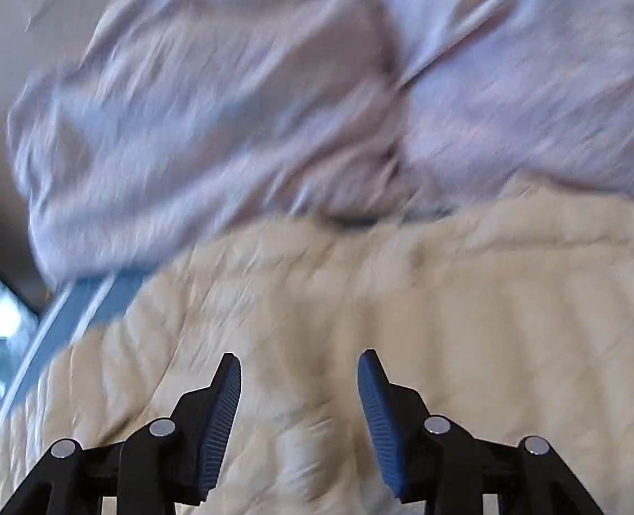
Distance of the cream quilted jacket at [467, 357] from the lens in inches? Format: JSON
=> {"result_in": 7.3}
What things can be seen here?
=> A cream quilted item, rumpled pale lavender-grey fabric, a blue surface with white stripes, and two black gripper fingers.
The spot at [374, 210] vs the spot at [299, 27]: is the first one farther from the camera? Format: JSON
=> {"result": true}
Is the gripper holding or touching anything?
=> The gripper's jaws are open with nothing held between them, and it isn't clear whether they touch the fabric below.
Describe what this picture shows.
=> An open two-fingered black gripper points toward a cream quilted item, with rumpled pale lavender-grey fabric behind it and a blue surface with white stripes at the left.
